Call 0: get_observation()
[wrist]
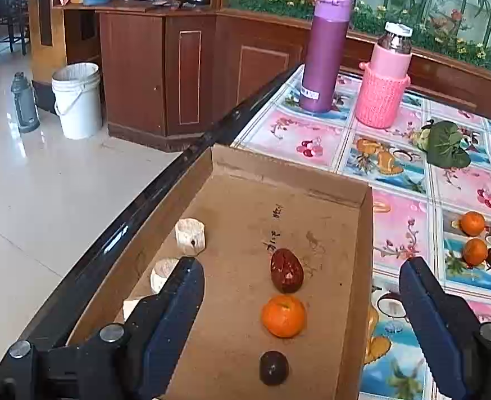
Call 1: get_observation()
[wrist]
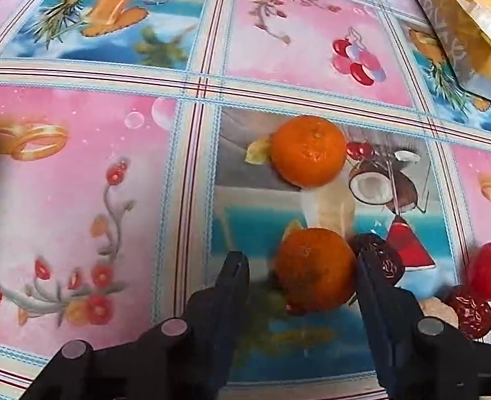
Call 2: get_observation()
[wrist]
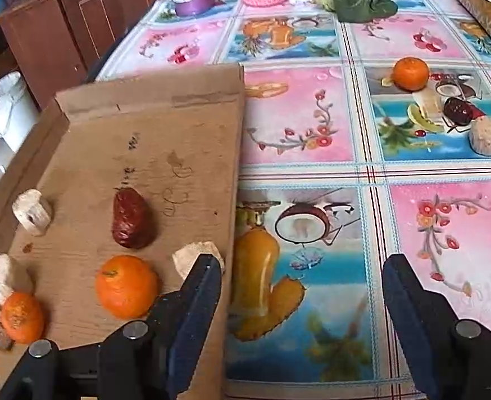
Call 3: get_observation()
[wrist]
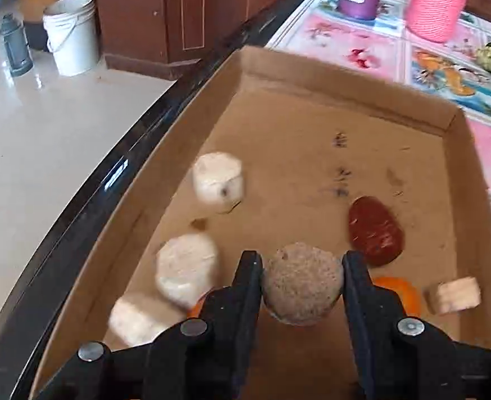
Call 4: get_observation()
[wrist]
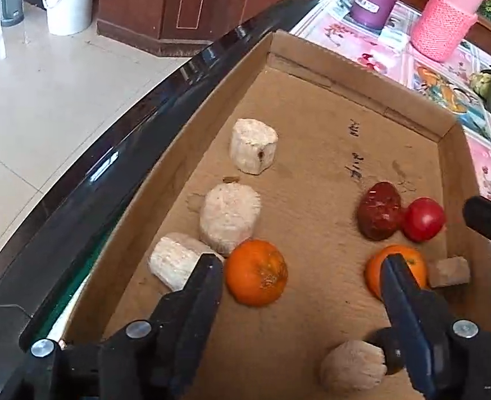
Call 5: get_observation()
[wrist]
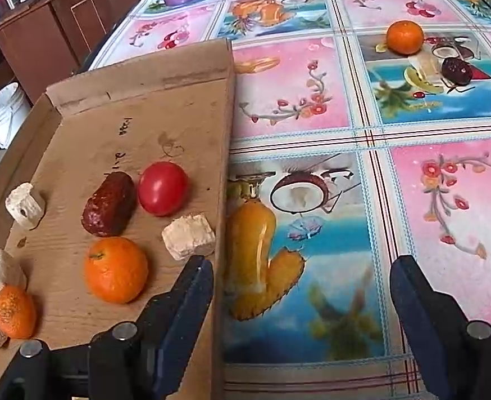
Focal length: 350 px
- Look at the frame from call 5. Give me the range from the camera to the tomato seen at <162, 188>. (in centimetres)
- 19.4 cm
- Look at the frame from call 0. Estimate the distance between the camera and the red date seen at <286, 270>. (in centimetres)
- 30.0 cm
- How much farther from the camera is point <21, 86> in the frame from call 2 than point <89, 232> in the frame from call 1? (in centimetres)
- 135.4 cm
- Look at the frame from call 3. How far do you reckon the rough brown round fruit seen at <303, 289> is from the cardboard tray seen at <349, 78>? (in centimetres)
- 22.1 cm
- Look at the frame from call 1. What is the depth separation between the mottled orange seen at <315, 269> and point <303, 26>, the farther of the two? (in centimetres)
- 10.3 cm
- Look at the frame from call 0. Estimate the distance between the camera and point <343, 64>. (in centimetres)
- 133.0 cm
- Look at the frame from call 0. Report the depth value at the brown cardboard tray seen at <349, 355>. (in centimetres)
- 25.0 cm
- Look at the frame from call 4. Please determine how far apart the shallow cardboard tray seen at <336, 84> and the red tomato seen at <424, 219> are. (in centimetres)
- 16.3 cm
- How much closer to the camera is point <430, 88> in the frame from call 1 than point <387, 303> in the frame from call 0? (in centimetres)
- 8.8 cm
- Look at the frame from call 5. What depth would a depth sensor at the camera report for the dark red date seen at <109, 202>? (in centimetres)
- 19.6 cm
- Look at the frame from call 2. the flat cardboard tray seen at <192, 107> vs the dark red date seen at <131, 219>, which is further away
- The flat cardboard tray
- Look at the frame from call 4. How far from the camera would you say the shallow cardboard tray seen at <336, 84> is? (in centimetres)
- 30.8 cm
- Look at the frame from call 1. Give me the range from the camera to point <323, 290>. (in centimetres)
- 11.6 cm
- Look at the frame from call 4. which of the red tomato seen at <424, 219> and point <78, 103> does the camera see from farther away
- Point <78, 103>
